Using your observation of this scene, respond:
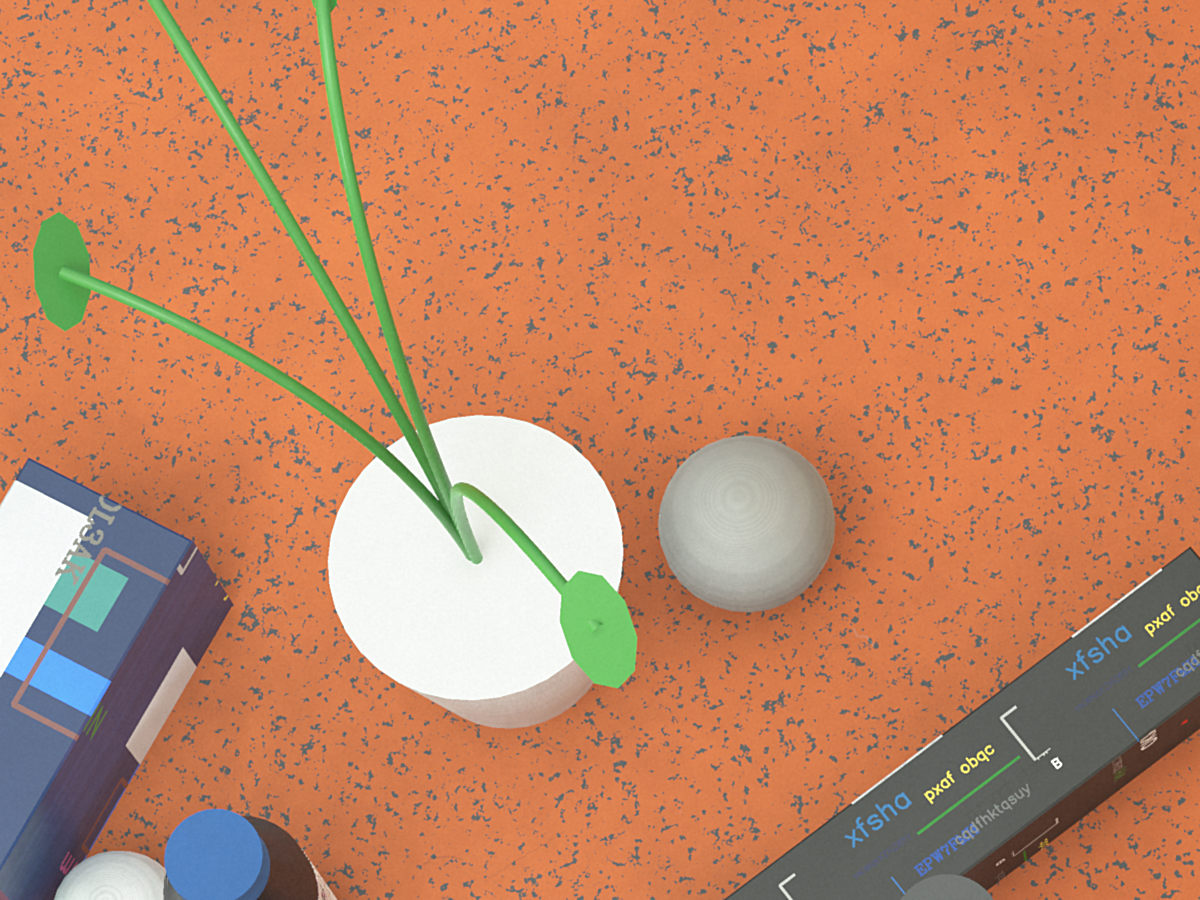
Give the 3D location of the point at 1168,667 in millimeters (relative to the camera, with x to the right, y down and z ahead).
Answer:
(178, 68, 1757)

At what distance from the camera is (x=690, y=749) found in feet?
5.932

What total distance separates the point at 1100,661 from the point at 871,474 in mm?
114

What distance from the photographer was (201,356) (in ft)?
6.140

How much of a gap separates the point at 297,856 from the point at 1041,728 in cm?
23.7

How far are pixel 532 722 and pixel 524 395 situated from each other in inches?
4.50

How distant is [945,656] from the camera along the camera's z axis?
5.930 ft

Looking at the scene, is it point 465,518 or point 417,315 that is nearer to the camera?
point 465,518

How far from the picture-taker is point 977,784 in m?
1.752

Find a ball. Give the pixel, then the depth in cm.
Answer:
(746, 524), 177.1 cm

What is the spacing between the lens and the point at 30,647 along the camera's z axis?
177.1cm

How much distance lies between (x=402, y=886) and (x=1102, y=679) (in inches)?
9.31

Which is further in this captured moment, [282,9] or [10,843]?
[282,9]

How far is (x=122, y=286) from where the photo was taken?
188.3 cm

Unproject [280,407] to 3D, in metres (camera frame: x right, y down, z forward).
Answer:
(-0.106, -0.014, 1.862)

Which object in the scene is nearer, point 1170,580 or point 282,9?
point 1170,580

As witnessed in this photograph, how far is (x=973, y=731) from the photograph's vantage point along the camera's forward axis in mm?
1758

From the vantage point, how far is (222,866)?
5.515 ft
